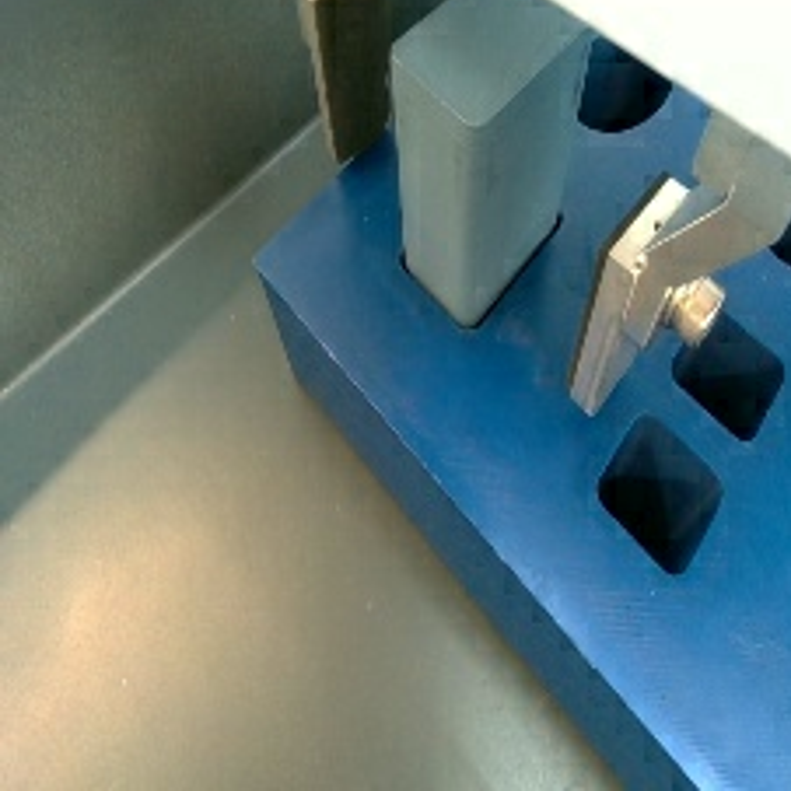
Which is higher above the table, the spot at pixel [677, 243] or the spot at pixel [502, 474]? the spot at pixel [677, 243]
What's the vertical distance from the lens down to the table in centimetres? ~17.1 centimeters
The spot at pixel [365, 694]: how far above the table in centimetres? ~0.0 centimeters
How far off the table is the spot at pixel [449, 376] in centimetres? ~5.1 centimeters
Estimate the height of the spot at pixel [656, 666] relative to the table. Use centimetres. ~5.1 centimeters
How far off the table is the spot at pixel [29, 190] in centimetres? ~3.7 centimeters
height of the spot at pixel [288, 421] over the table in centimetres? ~0.0 centimeters
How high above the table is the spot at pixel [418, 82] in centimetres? ~10.0 centimeters
